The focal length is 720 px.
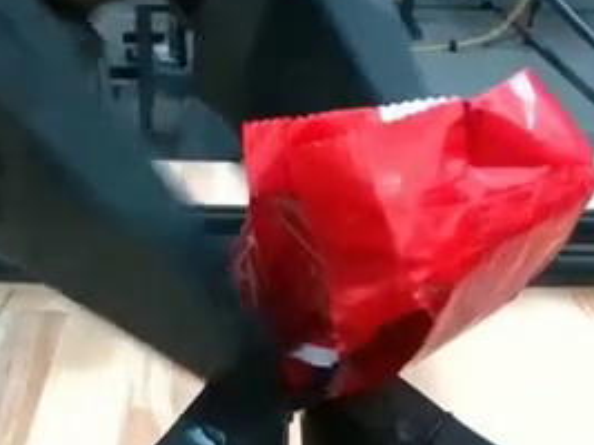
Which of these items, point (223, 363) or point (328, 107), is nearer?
point (223, 363)

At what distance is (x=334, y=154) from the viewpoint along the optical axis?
0.251 feet

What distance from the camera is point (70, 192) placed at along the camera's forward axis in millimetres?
76

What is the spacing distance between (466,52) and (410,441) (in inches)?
143.51

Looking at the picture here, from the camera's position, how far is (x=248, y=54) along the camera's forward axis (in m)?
0.123

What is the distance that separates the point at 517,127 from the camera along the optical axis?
8.1 centimetres

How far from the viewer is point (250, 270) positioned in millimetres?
89

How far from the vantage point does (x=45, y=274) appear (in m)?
0.088

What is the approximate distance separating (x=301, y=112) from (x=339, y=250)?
40 mm

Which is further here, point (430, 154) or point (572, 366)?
point (572, 366)

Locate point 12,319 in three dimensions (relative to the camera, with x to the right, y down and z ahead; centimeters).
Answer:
(-17.6, 6.0, 43.4)

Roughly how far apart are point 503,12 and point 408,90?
423.7 cm

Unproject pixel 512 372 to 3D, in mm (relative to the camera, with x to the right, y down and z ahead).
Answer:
(121, 85, 419)

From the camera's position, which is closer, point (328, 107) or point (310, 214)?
point (310, 214)

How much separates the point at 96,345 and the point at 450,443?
0.374 metres

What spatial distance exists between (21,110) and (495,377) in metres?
0.379

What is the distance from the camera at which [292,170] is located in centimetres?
7.8

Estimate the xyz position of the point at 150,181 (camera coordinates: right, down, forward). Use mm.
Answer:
(-16, -4, 77)

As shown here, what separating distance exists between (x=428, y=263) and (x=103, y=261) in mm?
35

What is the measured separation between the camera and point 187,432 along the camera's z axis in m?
0.070

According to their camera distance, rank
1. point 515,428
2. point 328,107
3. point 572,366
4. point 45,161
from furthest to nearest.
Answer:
point 572,366, point 515,428, point 328,107, point 45,161

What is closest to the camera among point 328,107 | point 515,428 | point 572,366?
point 328,107

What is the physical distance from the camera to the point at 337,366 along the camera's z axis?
82 mm
